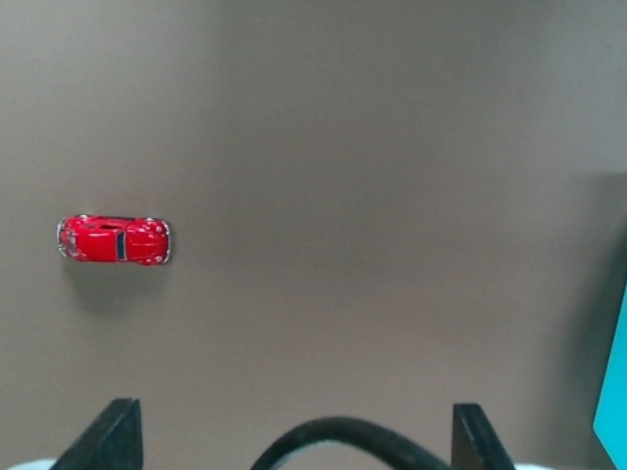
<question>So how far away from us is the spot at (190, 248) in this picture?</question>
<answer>50.7cm</answer>
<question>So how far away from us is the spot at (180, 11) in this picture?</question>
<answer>46.0cm</answer>
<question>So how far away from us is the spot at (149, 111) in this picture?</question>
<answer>48.1cm</answer>
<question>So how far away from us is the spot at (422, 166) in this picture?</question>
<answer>47.8cm</answer>
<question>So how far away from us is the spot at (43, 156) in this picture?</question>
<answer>49.6cm</answer>
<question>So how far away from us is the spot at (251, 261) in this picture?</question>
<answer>50.7cm</answer>
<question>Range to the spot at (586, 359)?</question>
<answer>51.1cm</answer>
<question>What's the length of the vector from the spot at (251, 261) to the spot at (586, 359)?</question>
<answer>34.2cm</answer>
